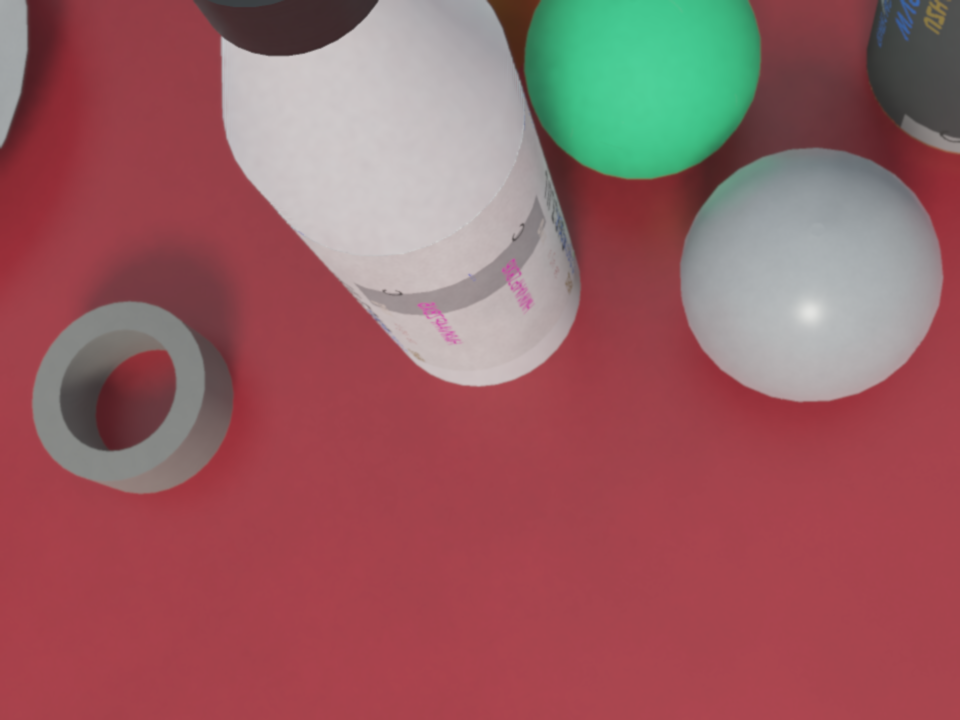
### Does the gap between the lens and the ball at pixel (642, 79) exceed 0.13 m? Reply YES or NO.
YES

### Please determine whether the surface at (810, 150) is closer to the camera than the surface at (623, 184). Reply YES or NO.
YES

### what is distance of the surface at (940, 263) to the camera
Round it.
In this image, the depth of the surface at (940, 263) is roughly 0.26 m.

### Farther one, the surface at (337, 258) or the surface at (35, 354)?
Between the surface at (337, 258) and the surface at (35, 354), the more distant from the lens is the surface at (35, 354).

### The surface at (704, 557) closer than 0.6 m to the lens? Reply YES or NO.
YES

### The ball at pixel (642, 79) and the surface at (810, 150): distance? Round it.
The surface at (810, 150) lies at a distance from the ball at pixel (642, 79) of about 0.04 m.

